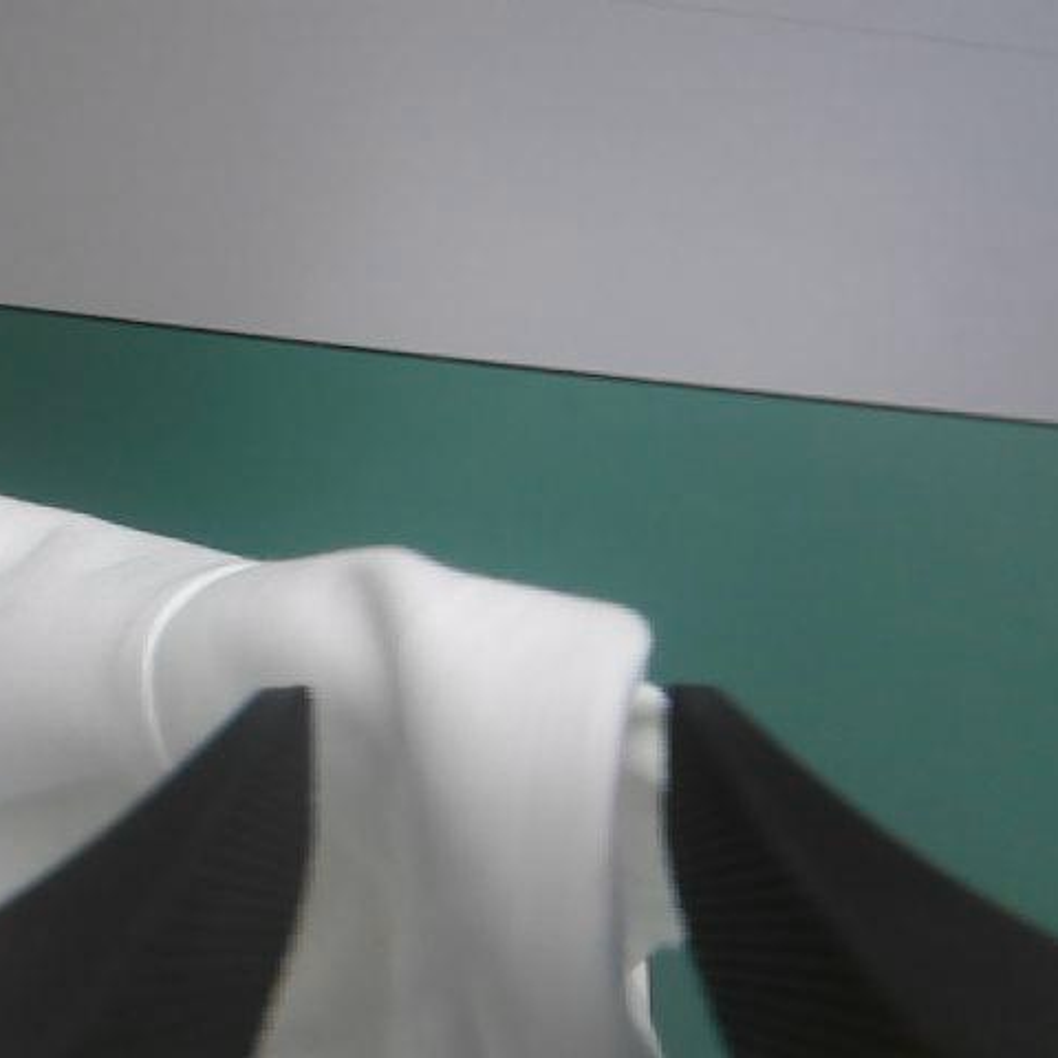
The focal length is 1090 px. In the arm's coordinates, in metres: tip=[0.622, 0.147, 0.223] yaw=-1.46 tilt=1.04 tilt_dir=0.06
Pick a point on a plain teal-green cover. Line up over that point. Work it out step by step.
Plain teal-green cover: at (935, 596)
Going straight down, the gripper lands at: (413, 1034)
Offset right in the picture: about 0.142 m
Offset up in the picture: about 0.117 m
Picture right, in the arm's axes = (cos(yaw), sin(yaw)) = (cos(-1.46), sin(-1.46)) = (0.111, -0.994)
Picture up, in the arm's axes = (-sin(yaw), cos(yaw)) = (0.994, 0.111)
Move = offset right * picture right + offset up * picture up = 0.142 * (0.111, -0.994) + 0.117 * (0.994, 0.111) = (0.132, -0.128) m
Goal = tip + move = (0.622, 0.147) + (0.132, -0.128) = (0.754, 0.019) m
Distance to move = sqrt(0.132^2 + (-0.128)^2) = 0.184 m
Already lined up (within 0.02 m)? 0.184 >= 0.02, so no
